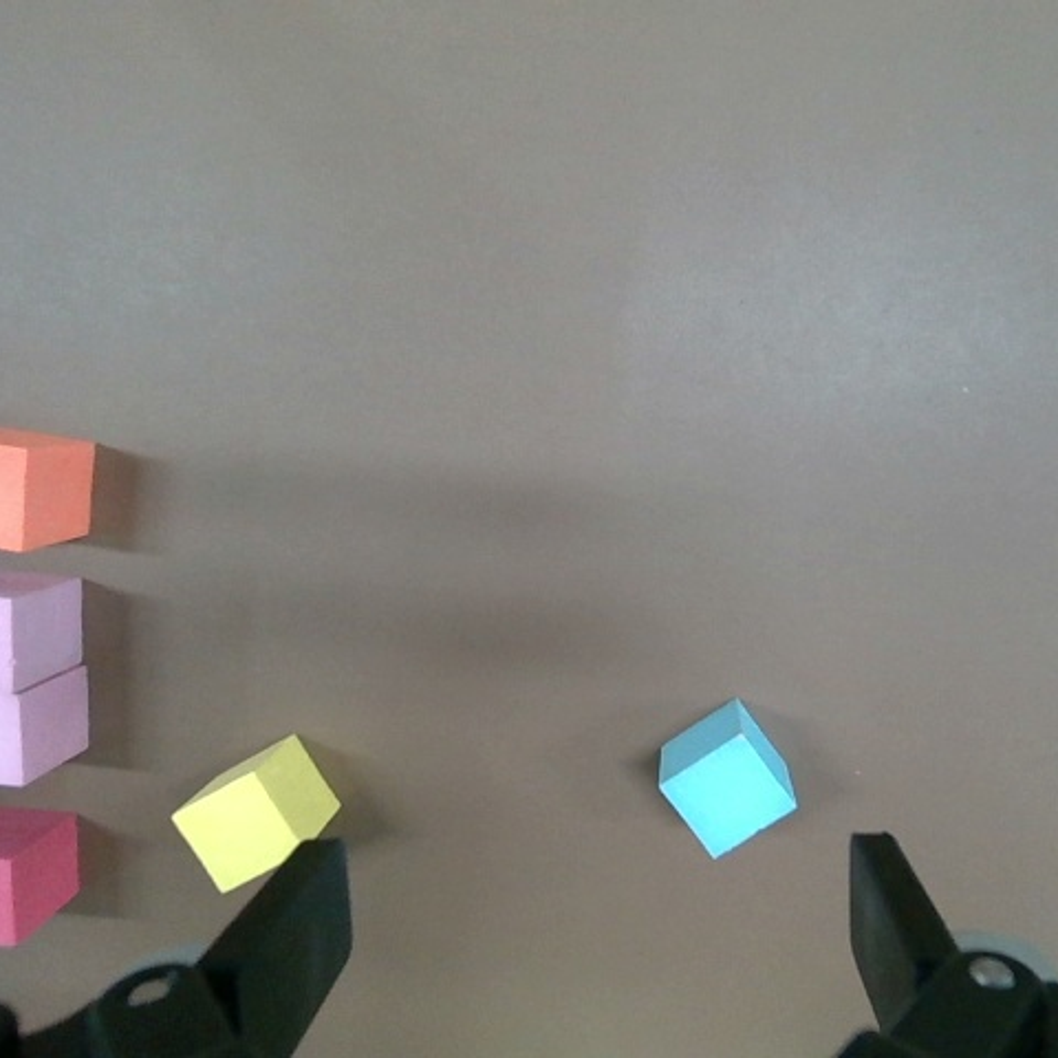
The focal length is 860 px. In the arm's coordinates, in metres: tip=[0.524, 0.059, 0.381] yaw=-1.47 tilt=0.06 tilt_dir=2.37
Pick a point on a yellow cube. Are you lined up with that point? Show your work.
Yellow cube: pixel (272, 803)
Spot straight below the gripper: (664, 531)
Offset right in the picture ≈ -0.239 m
Offset up in the picture ≈ -0.159 m
Picture right, in the arm's axes = (cos(yaw), sin(yaw)) = (cos(-1.47), sin(-1.47)) = (0.101, -0.995)
Picture up, in the arm's axes = (-sin(yaw), cos(yaw)) = (0.995, 0.101)
Move = offset right × picture right + offset up × picture up = -0.239 × (0.101, -0.995) + (-0.159) × (0.995, 0.101) = (-0.182, 0.222) m
New position = tip + move = (0.524, 0.059) + (-0.182, 0.222) = (0.342, 0.281) m
Length of the move = √((-0.182)² + 0.222²) = 0.287 m
Lined up (within 0.02 m)? 0.287 ≥ 0.02, so no
